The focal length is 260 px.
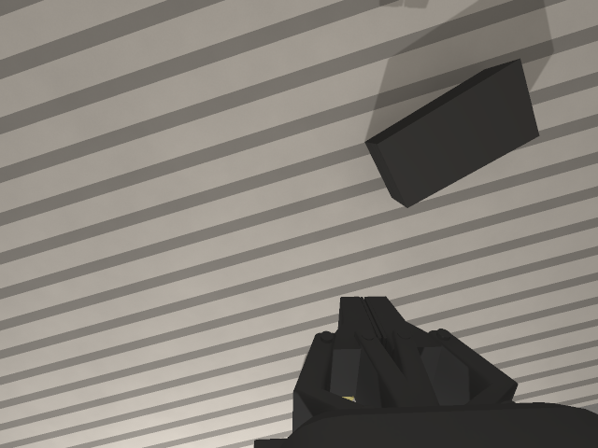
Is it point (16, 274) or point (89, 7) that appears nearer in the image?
point (89, 7)

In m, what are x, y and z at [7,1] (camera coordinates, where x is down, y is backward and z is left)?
(-0.129, -0.149, 0.168)

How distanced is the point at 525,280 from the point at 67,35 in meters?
0.39

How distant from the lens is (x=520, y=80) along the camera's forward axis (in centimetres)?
14.7

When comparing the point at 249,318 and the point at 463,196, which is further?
the point at 249,318

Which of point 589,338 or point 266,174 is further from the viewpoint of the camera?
point 589,338

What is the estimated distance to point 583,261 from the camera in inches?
8.82

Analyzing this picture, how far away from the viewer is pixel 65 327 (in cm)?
22.9

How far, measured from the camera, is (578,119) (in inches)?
7.20

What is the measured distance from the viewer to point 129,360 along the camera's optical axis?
0.802 ft

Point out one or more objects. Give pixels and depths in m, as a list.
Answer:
- block (455, 133): 0.156 m

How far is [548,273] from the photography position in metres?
0.23

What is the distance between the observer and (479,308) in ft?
0.78

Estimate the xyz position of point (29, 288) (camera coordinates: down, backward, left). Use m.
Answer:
(0.054, -0.214, 0.224)

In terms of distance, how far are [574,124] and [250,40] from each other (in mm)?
231

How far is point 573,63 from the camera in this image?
170mm

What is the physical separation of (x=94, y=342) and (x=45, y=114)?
19.3cm

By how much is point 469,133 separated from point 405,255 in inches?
3.99
